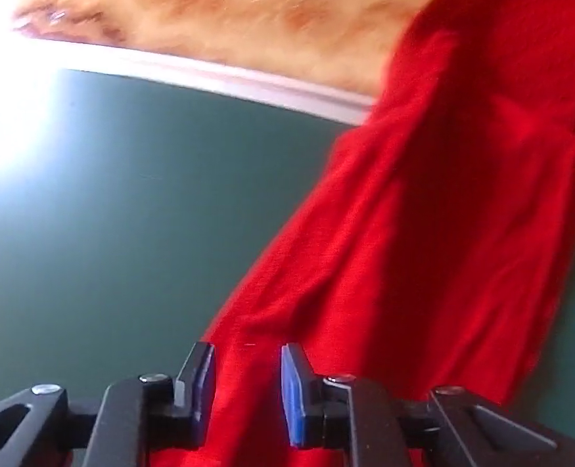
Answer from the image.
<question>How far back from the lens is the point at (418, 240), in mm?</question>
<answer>203mm</answer>
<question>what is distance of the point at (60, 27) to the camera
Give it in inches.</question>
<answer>14in</answer>
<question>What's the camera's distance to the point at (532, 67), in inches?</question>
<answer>10in</answer>
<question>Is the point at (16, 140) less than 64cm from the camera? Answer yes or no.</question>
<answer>yes</answer>
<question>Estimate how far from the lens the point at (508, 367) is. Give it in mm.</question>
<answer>179mm</answer>
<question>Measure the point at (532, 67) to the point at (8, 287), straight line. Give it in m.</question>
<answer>0.31m</answer>
